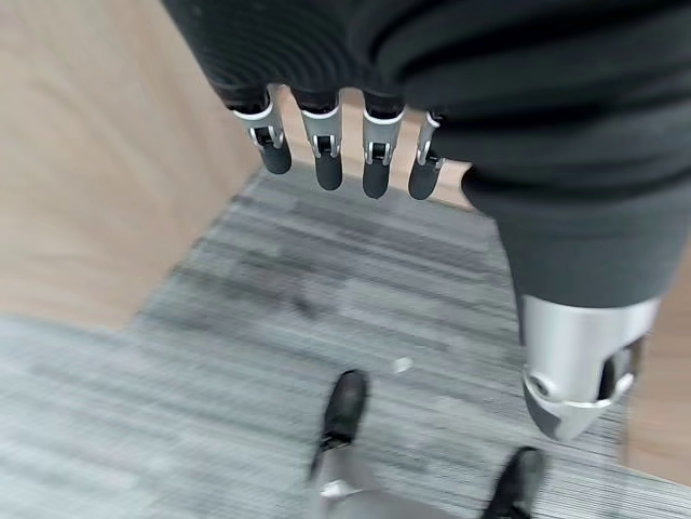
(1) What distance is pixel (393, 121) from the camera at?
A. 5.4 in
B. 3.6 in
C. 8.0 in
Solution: A
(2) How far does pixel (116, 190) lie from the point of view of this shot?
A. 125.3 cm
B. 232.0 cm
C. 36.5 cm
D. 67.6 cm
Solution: C
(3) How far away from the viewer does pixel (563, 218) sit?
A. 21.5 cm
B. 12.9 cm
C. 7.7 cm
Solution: C
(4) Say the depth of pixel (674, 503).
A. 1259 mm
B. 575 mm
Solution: B
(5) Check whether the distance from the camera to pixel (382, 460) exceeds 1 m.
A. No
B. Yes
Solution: A
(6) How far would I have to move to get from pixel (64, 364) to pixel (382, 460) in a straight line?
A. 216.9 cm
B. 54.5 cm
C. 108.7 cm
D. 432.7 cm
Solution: B
